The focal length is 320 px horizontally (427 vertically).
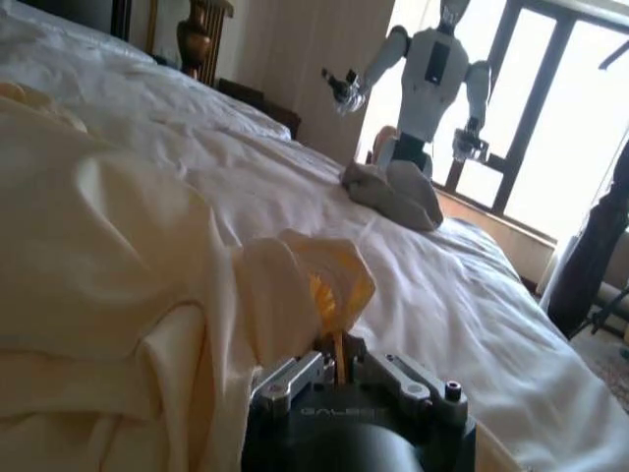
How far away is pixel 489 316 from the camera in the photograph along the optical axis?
20.99 inches

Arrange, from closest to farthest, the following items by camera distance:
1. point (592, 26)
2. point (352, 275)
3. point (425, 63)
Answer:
1. point (352, 275)
2. point (425, 63)
3. point (592, 26)

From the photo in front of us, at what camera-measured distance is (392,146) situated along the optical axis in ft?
5.425

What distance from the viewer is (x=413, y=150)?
1.627 m

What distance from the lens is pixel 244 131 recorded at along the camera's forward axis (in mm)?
1217

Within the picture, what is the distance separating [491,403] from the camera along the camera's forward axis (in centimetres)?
33.1

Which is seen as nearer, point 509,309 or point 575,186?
point 509,309

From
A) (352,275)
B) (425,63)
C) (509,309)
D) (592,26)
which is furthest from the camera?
(592,26)

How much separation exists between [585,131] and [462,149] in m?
3.357

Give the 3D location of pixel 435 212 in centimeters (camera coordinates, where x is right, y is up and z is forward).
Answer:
(38.1, 7.0, 102.4)

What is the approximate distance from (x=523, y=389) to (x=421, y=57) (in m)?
1.424

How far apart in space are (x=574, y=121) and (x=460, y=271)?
4171 mm

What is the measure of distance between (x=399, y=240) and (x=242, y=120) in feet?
2.581

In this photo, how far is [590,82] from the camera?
11.795ft

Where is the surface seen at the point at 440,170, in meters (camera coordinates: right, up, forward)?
(1.579, 0.685, 4.072)

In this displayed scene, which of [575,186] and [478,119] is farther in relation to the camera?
[575,186]

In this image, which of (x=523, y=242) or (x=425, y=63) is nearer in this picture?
(x=425, y=63)

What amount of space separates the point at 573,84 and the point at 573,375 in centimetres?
438.4

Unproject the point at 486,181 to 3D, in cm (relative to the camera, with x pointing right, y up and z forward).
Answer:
(219.8, 58.9, 411.5)

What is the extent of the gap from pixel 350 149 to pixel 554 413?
3055 millimetres

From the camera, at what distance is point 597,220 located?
94.0cm

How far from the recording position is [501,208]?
4048mm

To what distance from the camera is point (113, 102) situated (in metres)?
0.748
